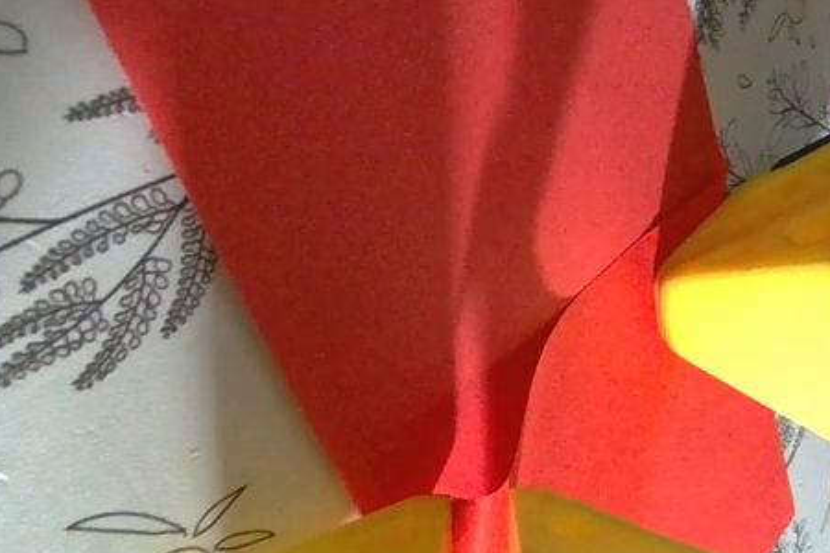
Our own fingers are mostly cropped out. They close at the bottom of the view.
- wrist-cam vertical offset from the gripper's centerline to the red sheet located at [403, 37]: Up: 5.8 cm.
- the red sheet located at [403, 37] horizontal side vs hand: Left.
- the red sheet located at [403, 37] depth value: 9.1 cm.
